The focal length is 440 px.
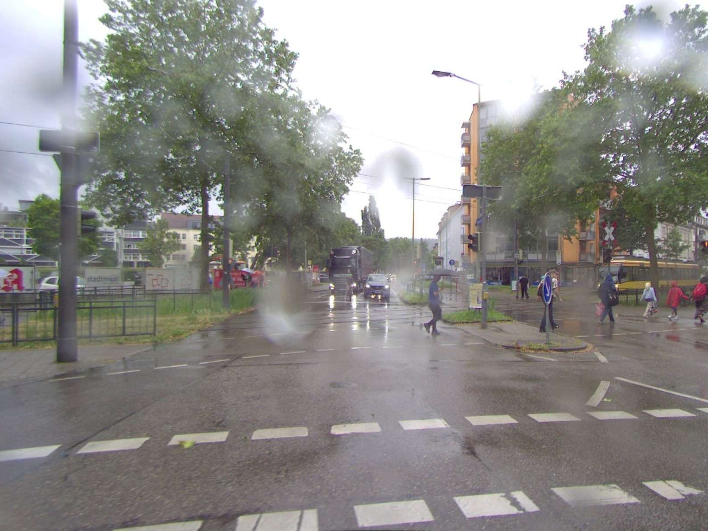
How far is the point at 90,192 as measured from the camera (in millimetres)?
23769

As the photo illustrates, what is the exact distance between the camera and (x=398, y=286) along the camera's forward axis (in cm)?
3333

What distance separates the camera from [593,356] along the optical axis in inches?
297

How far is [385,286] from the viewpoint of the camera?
3021 cm

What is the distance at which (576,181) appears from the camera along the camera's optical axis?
23226 millimetres

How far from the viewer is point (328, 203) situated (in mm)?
34576

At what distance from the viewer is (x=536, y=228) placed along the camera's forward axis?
4405 cm

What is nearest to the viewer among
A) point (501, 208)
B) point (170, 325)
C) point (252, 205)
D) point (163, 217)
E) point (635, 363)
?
point (635, 363)

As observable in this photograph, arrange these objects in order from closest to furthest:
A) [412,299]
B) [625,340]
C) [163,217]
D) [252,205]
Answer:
[625,340], [412,299], [252,205], [163,217]

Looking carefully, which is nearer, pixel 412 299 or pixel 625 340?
pixel 625 340

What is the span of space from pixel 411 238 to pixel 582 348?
22.0 meters

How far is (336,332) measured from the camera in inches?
456

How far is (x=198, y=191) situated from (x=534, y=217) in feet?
97.6

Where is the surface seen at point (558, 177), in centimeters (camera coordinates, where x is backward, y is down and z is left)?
(-2238, -447, -1078)

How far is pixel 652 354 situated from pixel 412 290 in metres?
20.5

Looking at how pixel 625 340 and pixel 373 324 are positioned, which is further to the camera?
pixel 373 324

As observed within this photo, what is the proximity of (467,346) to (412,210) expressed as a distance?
16.5 m

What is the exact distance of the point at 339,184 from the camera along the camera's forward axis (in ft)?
112

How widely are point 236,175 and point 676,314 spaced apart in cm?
2172

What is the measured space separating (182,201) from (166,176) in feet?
12.4

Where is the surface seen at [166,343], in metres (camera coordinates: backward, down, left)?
(-12.26, 2.04, 5.12)

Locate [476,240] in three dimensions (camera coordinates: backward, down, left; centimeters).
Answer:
(-1557, -87, -445)

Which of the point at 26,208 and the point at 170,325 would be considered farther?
the point at 26,208
